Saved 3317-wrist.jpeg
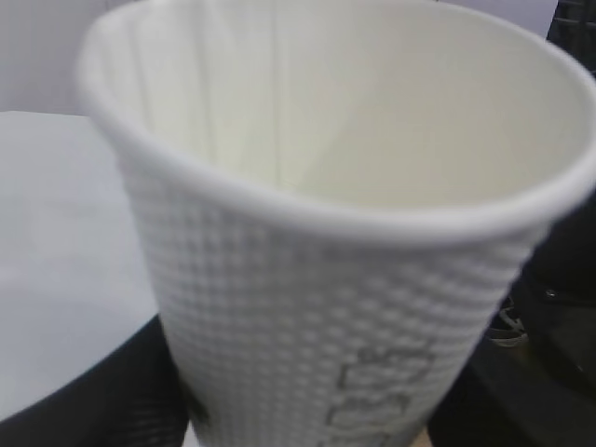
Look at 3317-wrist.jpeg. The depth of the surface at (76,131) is 51.9 centimeters.
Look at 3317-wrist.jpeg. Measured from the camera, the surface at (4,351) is 29.2 centimeters away.
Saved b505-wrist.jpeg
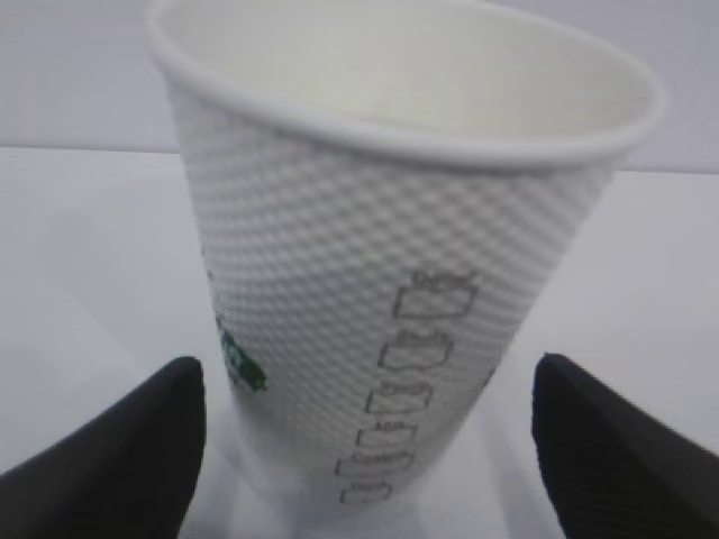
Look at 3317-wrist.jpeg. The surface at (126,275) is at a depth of 36.1 centimeters.
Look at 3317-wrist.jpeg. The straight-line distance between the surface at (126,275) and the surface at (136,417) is 30.5 centimeters.
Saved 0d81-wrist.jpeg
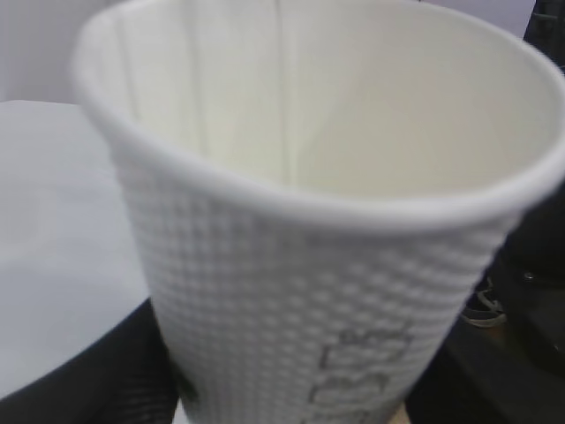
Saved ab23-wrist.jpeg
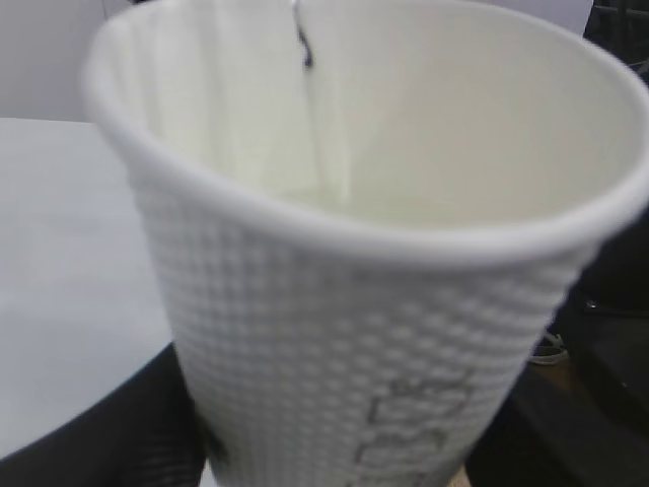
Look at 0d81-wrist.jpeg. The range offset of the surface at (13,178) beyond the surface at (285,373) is 34.0 centimeters.
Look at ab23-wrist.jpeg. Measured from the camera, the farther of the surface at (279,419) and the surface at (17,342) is the surface at (17,342).
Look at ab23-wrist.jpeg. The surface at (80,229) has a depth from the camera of 40.6 centimeters.
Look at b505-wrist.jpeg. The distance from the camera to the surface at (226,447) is 16.3 centimeters.
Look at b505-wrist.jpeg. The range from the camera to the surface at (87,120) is 30.2 centimeters.
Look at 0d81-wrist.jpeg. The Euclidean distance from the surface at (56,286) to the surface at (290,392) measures 30.3 centimeters.
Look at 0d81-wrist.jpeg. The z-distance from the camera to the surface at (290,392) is 7.7 centimeters.
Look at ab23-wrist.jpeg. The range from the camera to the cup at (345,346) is 6.3 centimeters.
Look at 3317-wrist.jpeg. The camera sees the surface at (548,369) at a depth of 28.6 centimeters.
